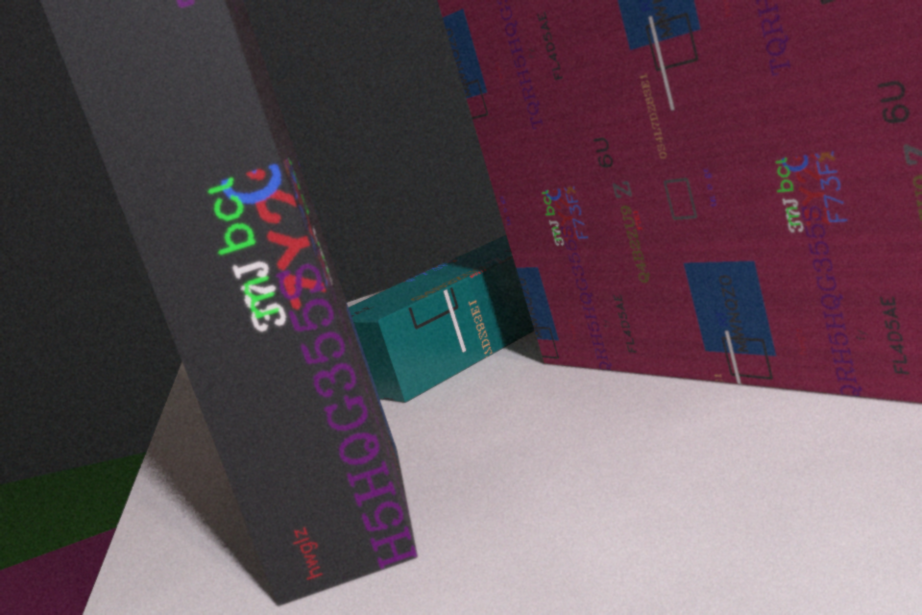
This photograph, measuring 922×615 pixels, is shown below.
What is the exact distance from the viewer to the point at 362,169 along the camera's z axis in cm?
345.5

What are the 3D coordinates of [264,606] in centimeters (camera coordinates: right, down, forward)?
(-5.3, 8.0, 24.2)

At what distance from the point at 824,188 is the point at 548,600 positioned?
128mm

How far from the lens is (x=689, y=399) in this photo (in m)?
0.290

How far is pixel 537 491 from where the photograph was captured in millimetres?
259

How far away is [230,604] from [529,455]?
9.9cm

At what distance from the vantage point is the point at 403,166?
134.66 inches

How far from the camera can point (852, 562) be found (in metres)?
0.186

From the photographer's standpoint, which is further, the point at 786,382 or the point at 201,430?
the point at 201,430

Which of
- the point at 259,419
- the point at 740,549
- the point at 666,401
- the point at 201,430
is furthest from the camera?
the point at 201,430

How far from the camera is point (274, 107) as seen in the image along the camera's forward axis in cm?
26.3

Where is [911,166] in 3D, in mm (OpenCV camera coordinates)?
(109, -34, 218)

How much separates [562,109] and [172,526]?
0.651 ft

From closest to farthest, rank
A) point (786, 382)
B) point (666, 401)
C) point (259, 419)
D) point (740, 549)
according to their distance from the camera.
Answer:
point (740, 549)
point (259, 419)
point (786, 382)
point (666, 401)

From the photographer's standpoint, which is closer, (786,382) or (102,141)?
(102,141)

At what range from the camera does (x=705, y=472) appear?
241mm

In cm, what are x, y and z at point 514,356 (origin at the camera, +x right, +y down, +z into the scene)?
(2.3, 2.1, 39.0)

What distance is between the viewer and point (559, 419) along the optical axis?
0.306 meters

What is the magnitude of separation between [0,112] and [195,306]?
3.980 metres

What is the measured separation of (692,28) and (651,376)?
4.81 inches

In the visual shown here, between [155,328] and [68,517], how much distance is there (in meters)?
0.829

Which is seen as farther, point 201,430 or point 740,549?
point 201,430

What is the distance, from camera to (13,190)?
3768 millimetres
